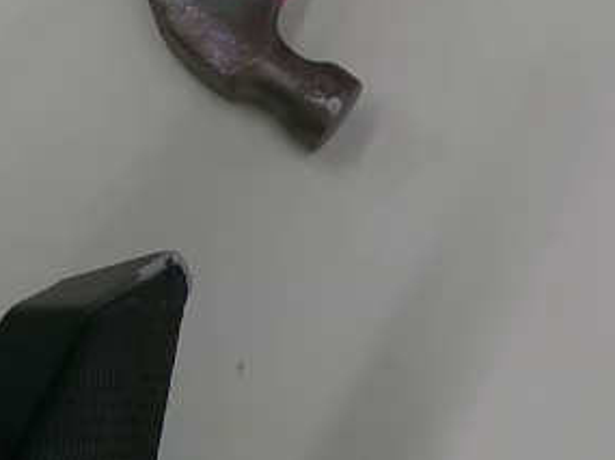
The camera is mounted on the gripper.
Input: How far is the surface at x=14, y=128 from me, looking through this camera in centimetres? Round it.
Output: 20 cm
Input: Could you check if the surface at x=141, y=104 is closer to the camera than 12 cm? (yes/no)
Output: no
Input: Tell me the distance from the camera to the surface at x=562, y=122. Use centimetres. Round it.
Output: 21 cm
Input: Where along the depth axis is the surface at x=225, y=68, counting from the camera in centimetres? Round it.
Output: 20 cm
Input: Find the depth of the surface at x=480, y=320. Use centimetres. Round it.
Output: 20 cm
